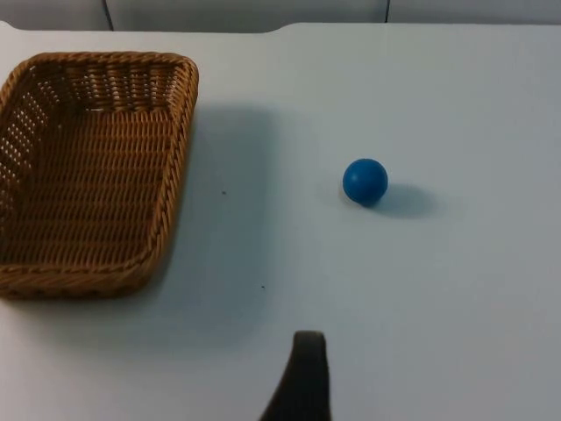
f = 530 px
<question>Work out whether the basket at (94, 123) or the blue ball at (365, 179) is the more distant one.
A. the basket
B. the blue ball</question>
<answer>A. the basket</answer>
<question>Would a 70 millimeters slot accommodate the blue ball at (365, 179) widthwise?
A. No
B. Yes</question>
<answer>B. Yes</answer>
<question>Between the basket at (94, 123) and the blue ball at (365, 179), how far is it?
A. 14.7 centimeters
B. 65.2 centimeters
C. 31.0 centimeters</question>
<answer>C. 31.0 centimeters</answer>
